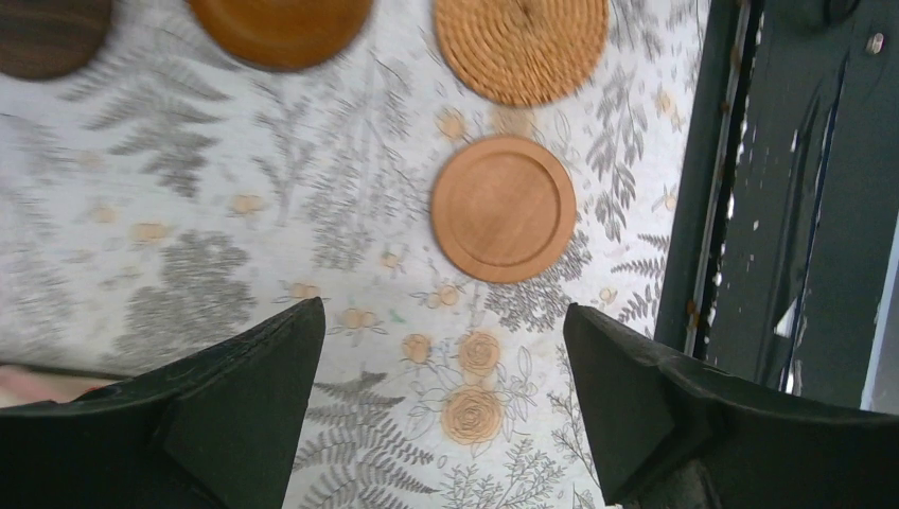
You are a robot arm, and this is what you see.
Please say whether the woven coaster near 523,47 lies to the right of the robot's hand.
yep
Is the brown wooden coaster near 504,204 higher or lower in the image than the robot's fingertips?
higher
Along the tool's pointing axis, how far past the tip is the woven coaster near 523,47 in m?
roughly 0.191 m
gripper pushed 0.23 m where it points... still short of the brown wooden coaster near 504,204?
nope
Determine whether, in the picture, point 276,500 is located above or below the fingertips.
below
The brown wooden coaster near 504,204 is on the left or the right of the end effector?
right
